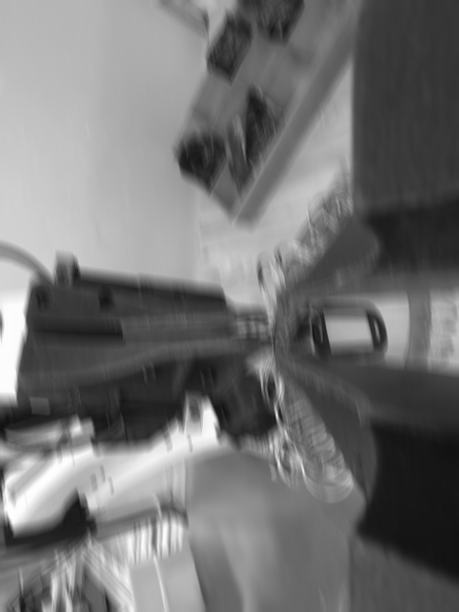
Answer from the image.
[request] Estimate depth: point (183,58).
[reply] 85.1 centimetres.
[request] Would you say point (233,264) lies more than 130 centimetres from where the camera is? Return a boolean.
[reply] False
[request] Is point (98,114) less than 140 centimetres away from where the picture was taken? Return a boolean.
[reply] True
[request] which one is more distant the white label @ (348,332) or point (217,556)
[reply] Point (217,556).
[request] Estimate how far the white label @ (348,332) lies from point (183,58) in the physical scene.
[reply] 89.0 centimetres.
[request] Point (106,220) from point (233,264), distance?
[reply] 24.7 centimetres.
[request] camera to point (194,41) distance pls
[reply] 87.1 centimetres.
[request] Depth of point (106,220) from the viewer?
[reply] 73.1 centimetres.
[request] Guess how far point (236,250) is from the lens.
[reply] 70.9 centimetres.
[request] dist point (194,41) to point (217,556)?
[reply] 103.3 centimetres.
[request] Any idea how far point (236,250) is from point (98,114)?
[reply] 35.2 centimetres.
